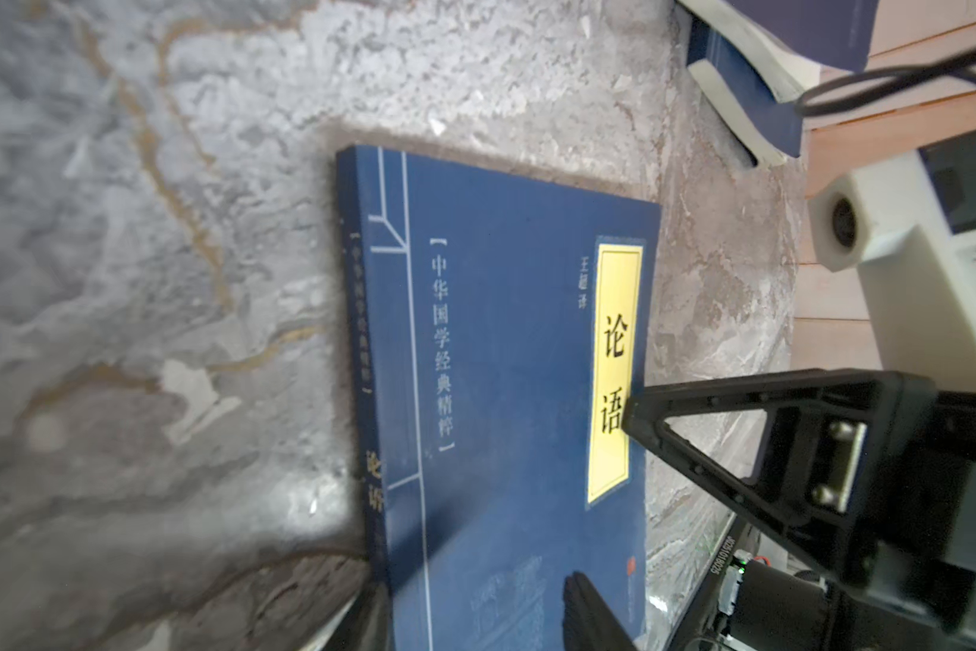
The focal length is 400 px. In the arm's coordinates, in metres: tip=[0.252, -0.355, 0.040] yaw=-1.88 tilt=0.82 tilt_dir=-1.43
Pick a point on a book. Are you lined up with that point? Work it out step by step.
Book: pixel (501, 269)
Going straight down, the gripper lands at: (447, 568)
Gap right in the image ≈ 0.020 m
Gap up in the image ≈ 0.072 m
Image right, in the arm's axes = (cos(yaw), sin(yaw)) = (cos(-1.88), sin(-1.88)) = (-0.304, -0.953)
Image up, in the arm's axes = (-sin(yaw), cos(yaw)) = (0.953, -0.304)
Move = gap right × image right + gap up × image up = 0.020 × (-0.304, -0.953) + 0.072 × (0.953, -0.304) = (0.063, -0.041) m
New position = tip + move = (0.252, -0.355) + (0.063, -0.041) = (0.315, -0.396) m
Distance to move = √(0.063² + (-0.041)²) = 0.075 m
Lined up (within 0.02 m)? 0.075 ≥ 0.02, so no
